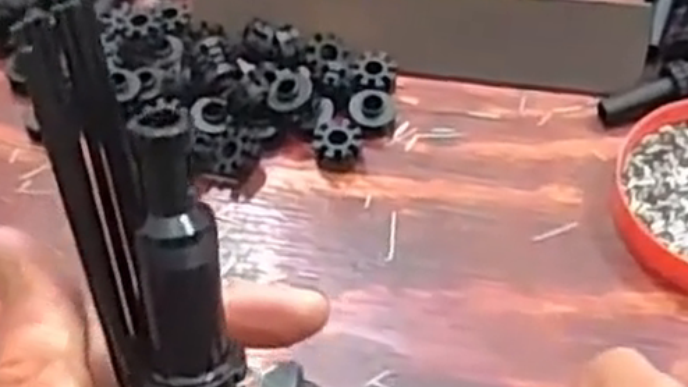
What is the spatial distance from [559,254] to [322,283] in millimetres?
88

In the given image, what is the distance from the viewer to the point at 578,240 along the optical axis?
1.289 feet

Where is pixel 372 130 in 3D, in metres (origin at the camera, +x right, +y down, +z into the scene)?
(0.011, -0.026, 0.424)

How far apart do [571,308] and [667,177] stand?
0.069 metres

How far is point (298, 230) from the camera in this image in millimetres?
402

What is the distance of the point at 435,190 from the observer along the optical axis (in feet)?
1.354

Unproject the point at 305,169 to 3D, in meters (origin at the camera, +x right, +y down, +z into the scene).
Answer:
(-0.015, -0.010, 0.420)

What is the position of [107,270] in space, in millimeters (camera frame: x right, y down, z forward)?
(-49, 16, 217)

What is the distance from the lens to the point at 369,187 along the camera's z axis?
0.414 meters

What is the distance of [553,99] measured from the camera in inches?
17.07

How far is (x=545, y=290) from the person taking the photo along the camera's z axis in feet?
1.249

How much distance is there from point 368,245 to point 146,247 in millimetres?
190

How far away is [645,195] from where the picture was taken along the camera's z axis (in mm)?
396

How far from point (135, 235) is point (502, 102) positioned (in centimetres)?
25.1

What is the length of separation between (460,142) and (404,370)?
0.104 m

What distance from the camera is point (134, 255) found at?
0.216 metres

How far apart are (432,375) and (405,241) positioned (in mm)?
57

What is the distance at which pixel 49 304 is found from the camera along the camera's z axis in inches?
8.79
